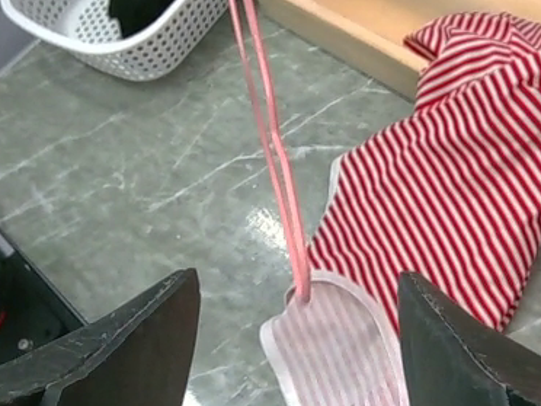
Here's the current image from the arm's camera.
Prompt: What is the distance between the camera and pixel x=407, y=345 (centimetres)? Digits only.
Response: 12.8

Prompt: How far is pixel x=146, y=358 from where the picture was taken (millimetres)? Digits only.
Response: 106

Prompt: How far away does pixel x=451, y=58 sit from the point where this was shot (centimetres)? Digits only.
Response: 49.0

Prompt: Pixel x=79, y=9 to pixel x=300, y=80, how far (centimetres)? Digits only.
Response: 32.5

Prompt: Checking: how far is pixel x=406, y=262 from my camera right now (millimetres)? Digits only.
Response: 478

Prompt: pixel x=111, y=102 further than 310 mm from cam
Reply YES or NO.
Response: YES

